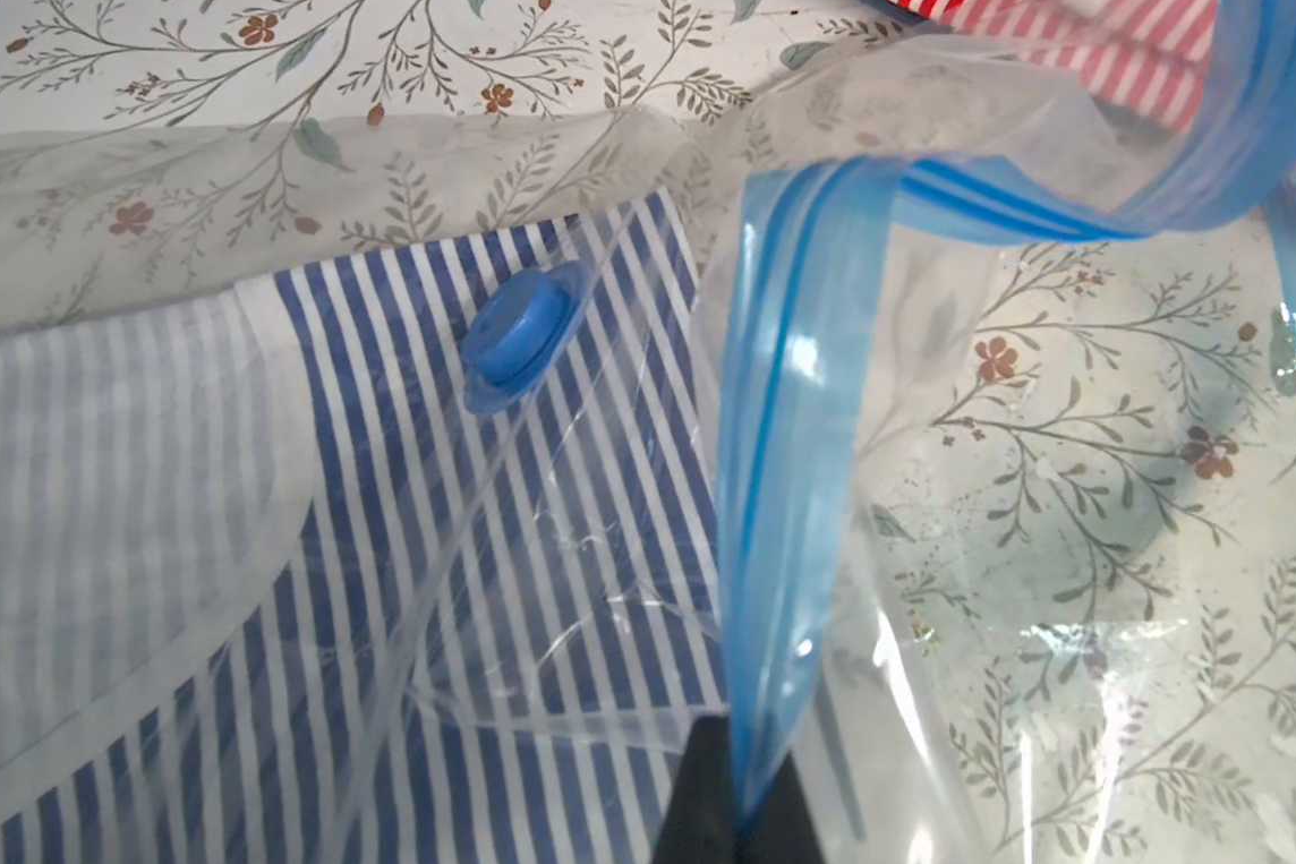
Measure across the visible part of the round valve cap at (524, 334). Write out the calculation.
Actual size ~ 2.9 cm
Edges: (483, 307), (555, 355)
Size in pixels = sqrt((555 - 483)**2 + (355 - 307)**2) = 87 px
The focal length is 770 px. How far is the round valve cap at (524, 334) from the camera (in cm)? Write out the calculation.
Distance from the camera = focal length * actual size / size in pixels = 770 * 2.9 / 87 = 25.7 cm
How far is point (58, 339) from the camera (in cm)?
25.8
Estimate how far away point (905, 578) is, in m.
0.24
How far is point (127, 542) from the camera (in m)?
0.23
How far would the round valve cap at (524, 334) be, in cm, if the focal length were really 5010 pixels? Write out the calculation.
Distance from the camera = focal length * actual size / size in pixels = 5010 * 2.9 / 87 = 167.0 cm
